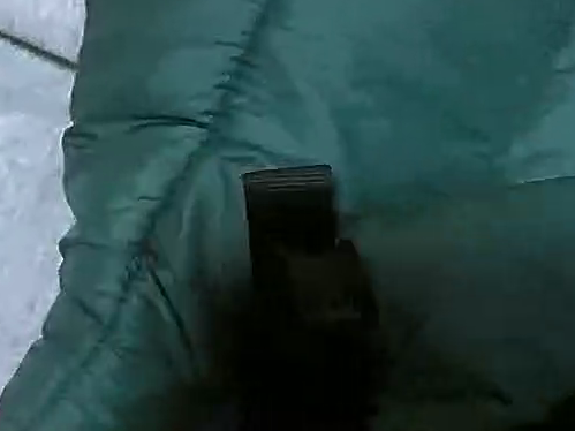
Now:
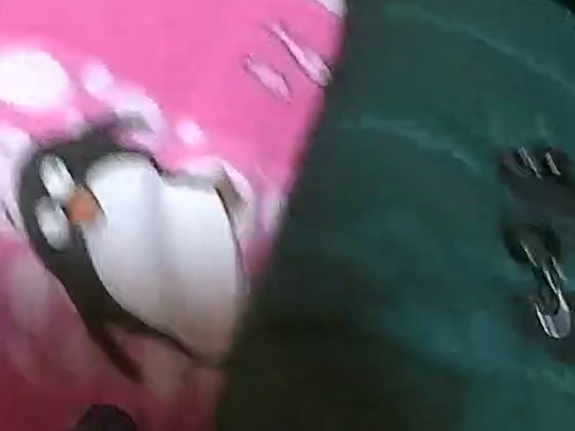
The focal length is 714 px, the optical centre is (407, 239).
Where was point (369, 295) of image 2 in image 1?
out of view
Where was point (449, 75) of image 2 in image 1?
out of view
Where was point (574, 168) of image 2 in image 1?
out of view
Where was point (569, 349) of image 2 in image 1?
out of view
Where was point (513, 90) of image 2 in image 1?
out of view
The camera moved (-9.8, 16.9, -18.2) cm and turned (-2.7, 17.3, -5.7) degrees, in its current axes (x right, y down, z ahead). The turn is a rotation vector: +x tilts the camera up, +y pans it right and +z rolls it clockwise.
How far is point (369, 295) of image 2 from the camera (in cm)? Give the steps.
In image 1: out of view, so can't triangulate
Depth by eye ≈ 12.4 cm
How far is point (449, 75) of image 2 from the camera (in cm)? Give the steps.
In image 1: out of view, so can't triangulate
Depth by eye ≈ 17.7 cm
